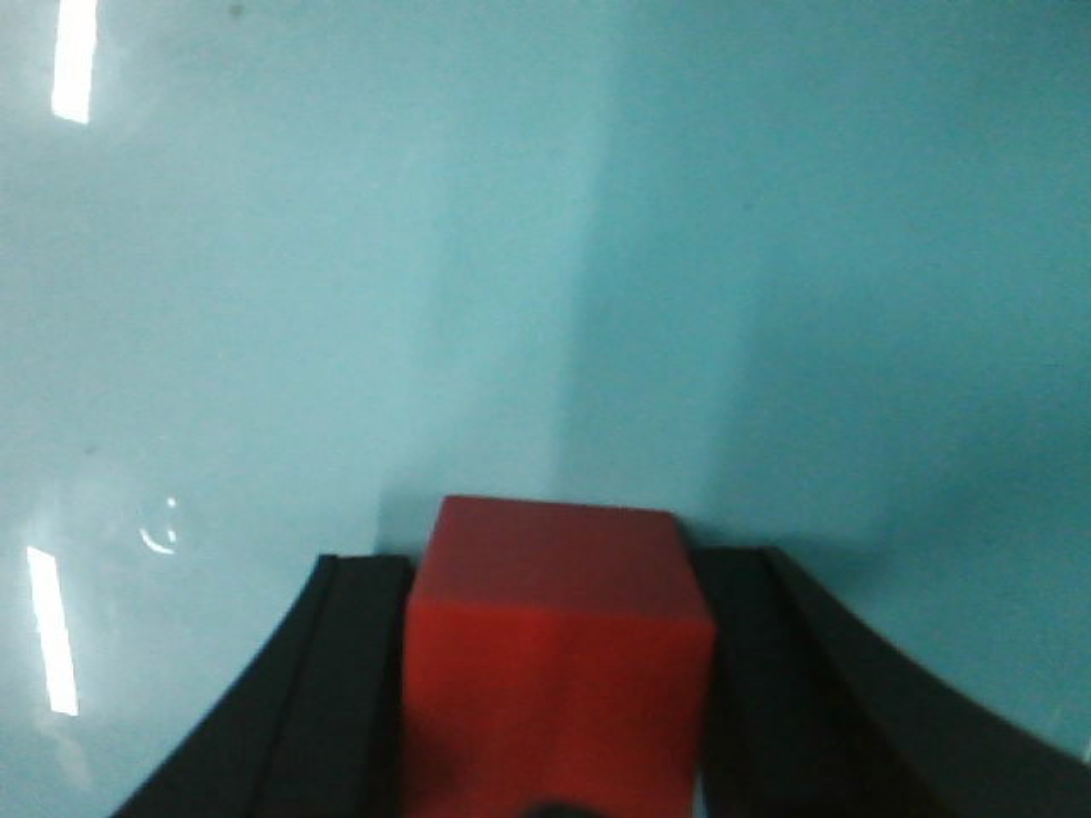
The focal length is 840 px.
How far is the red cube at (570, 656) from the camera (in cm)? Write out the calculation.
Actual size ≈ 3.4 cm
Opposite edges: (406, 656), (710, 656)
Apparent size = 710 − 406 = 304 px
Depth = focal length × actual size ÷ apparent size = 840 × 3.4 ÷ 304 = 9.4 cm
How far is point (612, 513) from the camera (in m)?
0.127
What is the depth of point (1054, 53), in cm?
11.6
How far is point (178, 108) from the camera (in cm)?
12.0
